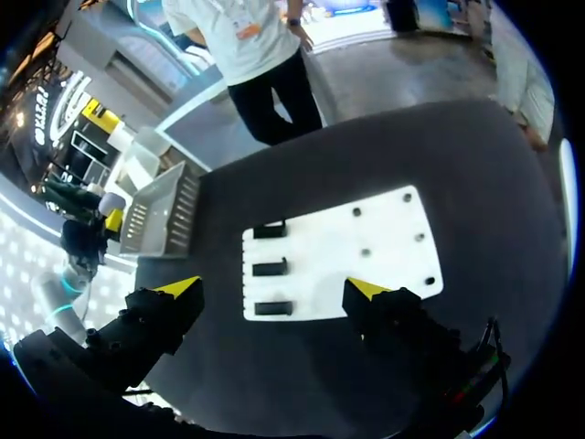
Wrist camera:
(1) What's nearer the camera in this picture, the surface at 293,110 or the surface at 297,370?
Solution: Should be the surface at 297,370.
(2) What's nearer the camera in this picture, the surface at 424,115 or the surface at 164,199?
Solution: Should be the surface at 424,115.
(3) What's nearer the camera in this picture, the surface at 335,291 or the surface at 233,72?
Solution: Should be the surface at 335,291.
